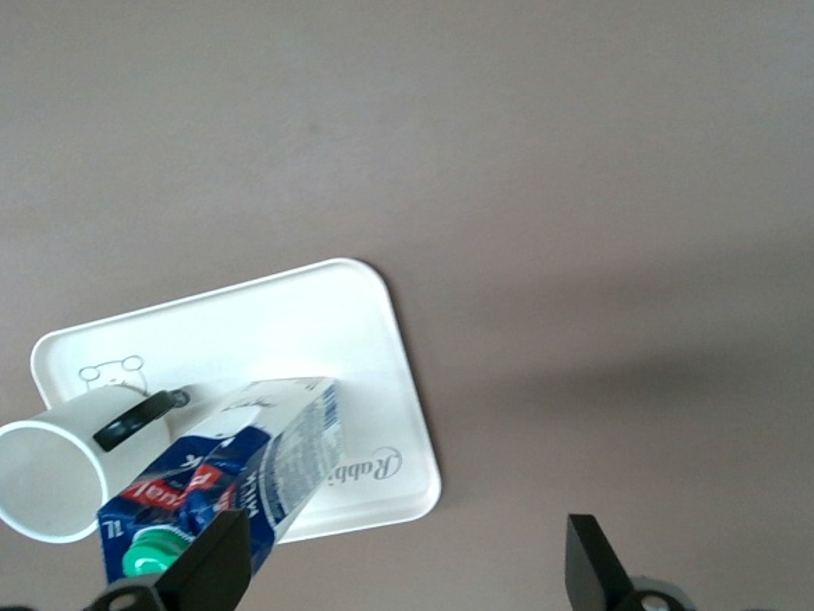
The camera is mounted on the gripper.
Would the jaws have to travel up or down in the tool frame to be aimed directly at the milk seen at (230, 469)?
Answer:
For pointing at the milk seen at (230, 469), the required vertical shift in gripper coordinates is down.
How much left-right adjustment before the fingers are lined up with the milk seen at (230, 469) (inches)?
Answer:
4.1 inches to the left to line up with the milk seen at (230, 469).
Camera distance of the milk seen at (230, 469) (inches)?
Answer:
11.3 inches from the camera.
